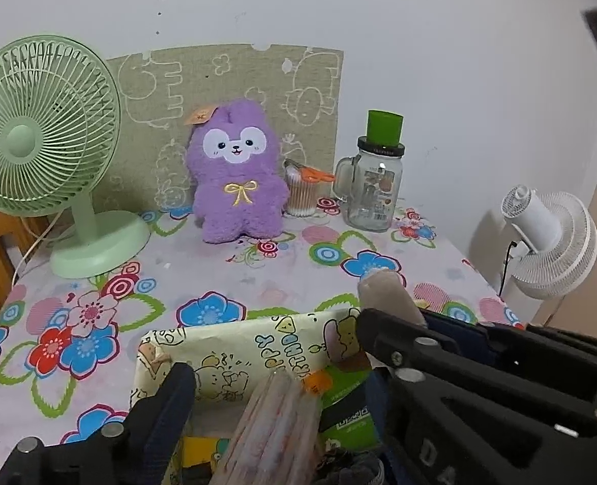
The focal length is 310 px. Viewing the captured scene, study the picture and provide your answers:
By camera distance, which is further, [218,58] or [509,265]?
[509,265]

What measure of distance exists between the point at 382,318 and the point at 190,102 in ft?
1.545

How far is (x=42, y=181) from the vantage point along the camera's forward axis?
0.246m

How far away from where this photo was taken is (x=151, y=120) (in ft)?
1.469

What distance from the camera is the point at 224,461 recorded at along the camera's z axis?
0.431 feet

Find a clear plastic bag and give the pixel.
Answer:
(270, 446)

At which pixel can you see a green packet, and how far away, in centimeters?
[347, 415], 16.8 centimeters

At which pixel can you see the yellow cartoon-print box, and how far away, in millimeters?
(235, 346), 180 millimeters

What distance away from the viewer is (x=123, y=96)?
0.412m

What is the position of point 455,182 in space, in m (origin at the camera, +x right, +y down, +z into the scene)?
(0.368, -0.150, 0.662)

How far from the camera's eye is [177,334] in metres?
0.168

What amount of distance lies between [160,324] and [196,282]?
0.076 metres

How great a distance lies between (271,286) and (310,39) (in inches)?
15.98

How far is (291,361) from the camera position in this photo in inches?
7.80

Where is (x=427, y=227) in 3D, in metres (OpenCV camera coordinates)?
(0.231, -0.032, 0.527)

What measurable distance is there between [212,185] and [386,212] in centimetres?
26.0

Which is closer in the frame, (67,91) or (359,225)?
(67,91)

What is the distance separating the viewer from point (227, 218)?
16.48 inches

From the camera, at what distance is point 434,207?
683mm
